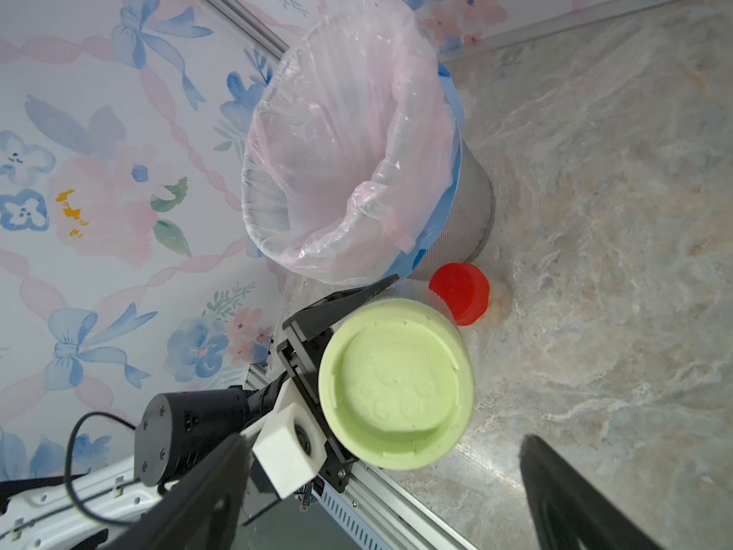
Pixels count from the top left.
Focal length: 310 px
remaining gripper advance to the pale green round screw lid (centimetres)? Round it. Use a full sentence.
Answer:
Ignoring sideways offset, the pale green round screw lid is ahead of the fingertips along the gripper's pointing direction by 5 cm.
